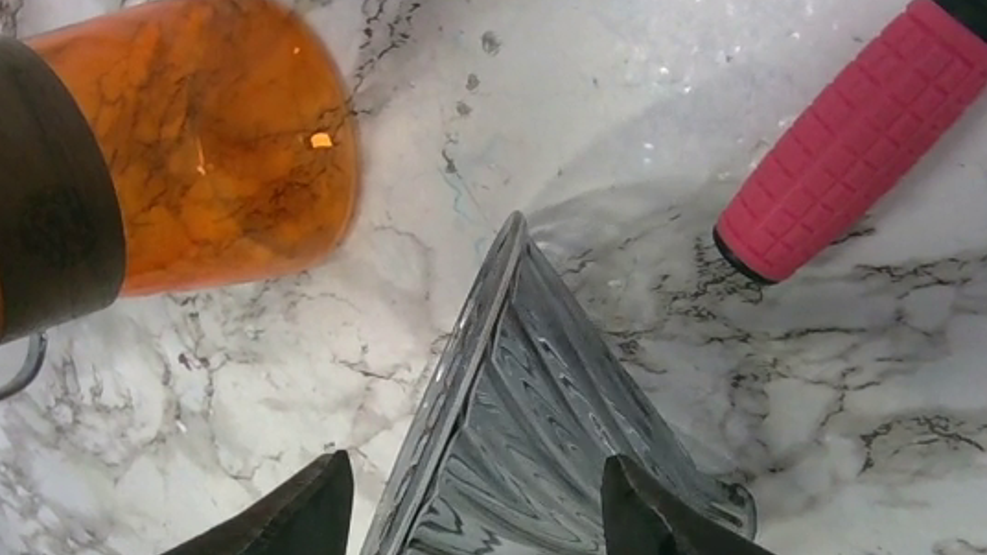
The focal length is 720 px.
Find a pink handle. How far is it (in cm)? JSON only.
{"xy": [916, 76], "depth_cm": 12.0}
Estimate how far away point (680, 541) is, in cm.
9.5
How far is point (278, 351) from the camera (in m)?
0.290
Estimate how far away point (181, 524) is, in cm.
41.5
